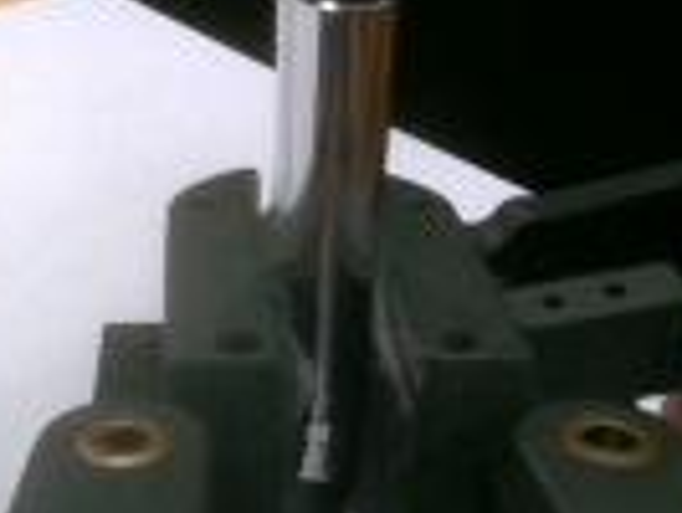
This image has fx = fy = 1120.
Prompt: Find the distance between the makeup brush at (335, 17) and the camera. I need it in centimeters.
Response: I'd estimate 8.0 centimeters.

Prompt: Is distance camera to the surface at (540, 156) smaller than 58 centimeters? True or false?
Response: False

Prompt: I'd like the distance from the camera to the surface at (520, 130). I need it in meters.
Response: Looks like 1.086 meters.

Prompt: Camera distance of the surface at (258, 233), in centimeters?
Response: Approximately 9.3 centimeters.

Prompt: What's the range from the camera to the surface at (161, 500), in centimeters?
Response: Close to 6.5 centimeters.

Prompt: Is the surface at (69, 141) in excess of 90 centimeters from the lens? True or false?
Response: False

